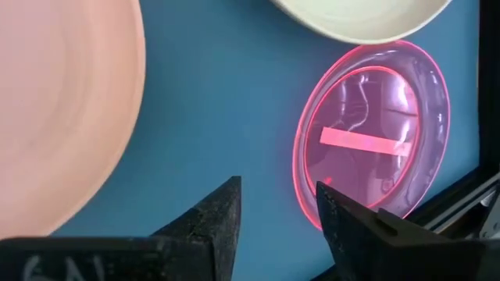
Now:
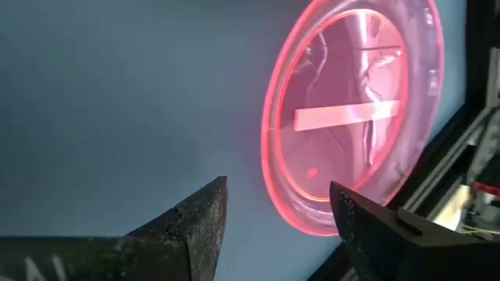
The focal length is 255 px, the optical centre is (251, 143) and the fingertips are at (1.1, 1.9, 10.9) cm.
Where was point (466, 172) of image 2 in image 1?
[478, 232]
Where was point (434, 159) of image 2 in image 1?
[444, 205]
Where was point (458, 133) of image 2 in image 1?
[470, 189]
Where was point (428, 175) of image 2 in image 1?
[436, 217]
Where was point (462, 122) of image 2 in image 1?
[475, 181]
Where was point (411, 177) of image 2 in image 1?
[418, 212]
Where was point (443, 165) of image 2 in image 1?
[452, 213]
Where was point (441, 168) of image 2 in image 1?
[450, 216]
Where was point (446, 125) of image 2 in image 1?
[459, 180]
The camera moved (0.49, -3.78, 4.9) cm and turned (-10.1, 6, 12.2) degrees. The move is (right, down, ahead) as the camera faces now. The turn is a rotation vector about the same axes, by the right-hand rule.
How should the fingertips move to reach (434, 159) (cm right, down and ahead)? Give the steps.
Match in image 1: (444, 205)
Lens distortion: small
Without the rotation = (444, 205) rotated by (10.1, -6, -12.2) degrees = (406, 121)
Disparity in y = 121 - 159 = -38 px
Pixels from centre = 121 - 143 = -22 px
Depth = (focal length * move down - pixels from centre * move ahead) / disparity = (255 * (-3.78) - (-22) * 4.9) / (-38) = (-963.9 - (-107.8)) / (-38) = -856.1 / (-38) = 22.5 cm
Right of the camera: about 16.4 cm
Down from the camera: about 1.5 cm
Offset = (right, down, depth) - fingertips = (16.4, 1.5, 22.5) - (1.1, 1.9, 10.9) = (15.3, -0.4, 11.6) cm
Between the fingers? no
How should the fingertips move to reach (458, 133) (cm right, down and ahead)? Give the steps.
Match in image 1: (470, 189)
Lens distortion: small
Without the rotation = (470, 189) rotated by (10.1, -6, -12.2) degrees = (427, 101)
Disparity in y = 101 - 133 = -32 px
Pixels from centre = 101 - 143 = -42 px
Depth = (focal length * move down - pixels from centre * move ahead) / disparity = (255 * (-3.78) - (-42) * 4.9) / (-32) = (-963.9 - (-205.8)) / (-32) = -758.1 / (-32) = 23.7 cm
Right of the camera: about 19.5 cm
Down from the camera: about -1.0 cm
Offset = (right, down, depth) - fingertips = (19.5, -1.0, 23.7) - (1.1, 1.9, 10.9) = (18.4, -2.9, 12.8) cm
Between the fingers? no
